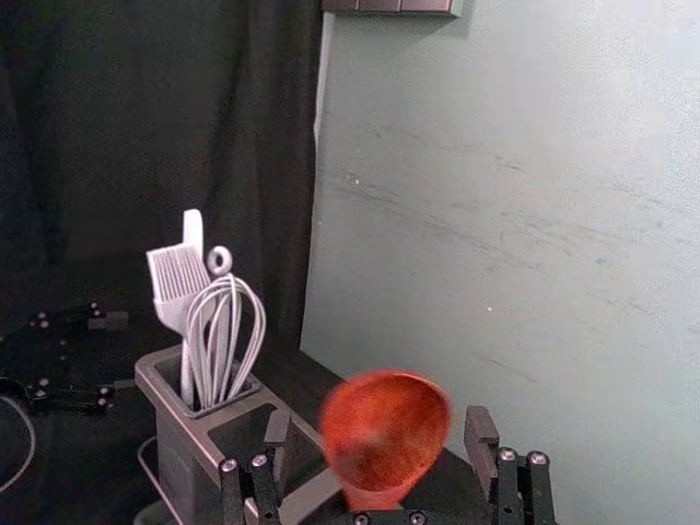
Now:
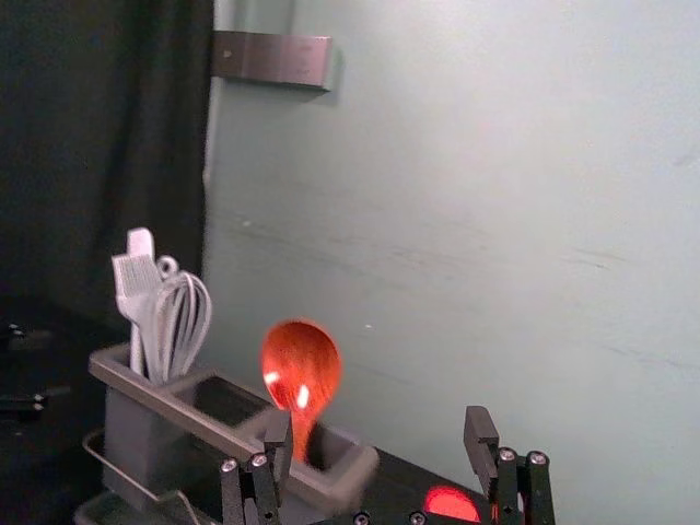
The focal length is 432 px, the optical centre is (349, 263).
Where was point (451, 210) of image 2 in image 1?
[615, 172]
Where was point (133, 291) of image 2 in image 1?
[173, 293]
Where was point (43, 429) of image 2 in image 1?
[130, 402]
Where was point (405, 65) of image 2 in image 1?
out of view
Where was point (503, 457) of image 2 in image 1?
on the gripper
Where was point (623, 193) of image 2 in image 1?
out of view
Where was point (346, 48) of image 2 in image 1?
out of view
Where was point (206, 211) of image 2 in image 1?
[315, 167]
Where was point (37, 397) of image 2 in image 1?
[103, 390]
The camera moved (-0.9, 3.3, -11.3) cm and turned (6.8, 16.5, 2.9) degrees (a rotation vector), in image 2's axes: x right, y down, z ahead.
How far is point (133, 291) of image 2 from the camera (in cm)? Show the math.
In image 1: (173, 293)
Lens distortion: small
With the camera's turn undone = (173, 293) rotated by (-6.8, -16.5, -2.9) degrees = (2, 371)
Parallax in x = 2 - 133 = -131 px
Pixels from centre = 2 - 349 = -347 px
Depth = (focal length * move right - pixels from centre * move ahead) / parallax = (432 * (-0.9) - (-347) * (-11.3)) / (-131) = (-388.8 - 3921.1) / (-131) = -4309.9 / (-131) = 32.9 cm
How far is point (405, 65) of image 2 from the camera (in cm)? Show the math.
In image 1: out of view, so can't triangulate
Estimated depth ~ 76.6 cm
